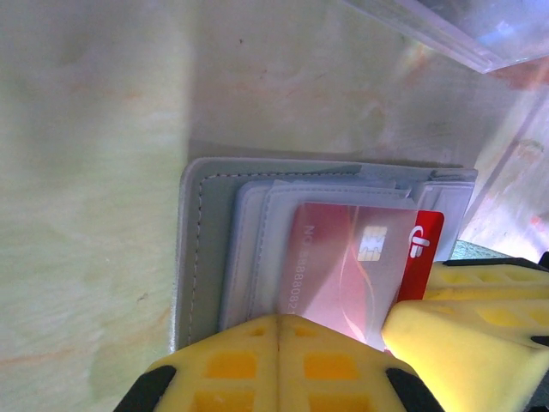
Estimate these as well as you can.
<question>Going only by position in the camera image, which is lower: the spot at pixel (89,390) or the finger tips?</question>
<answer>The spot at pixel (89,390)</answer>
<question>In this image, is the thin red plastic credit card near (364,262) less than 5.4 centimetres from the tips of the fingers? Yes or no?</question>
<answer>Yes</answer>
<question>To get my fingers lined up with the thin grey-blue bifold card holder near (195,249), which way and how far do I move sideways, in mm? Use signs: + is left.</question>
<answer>19</answer>
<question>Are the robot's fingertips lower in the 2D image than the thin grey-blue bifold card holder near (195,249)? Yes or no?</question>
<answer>Yes</answer>
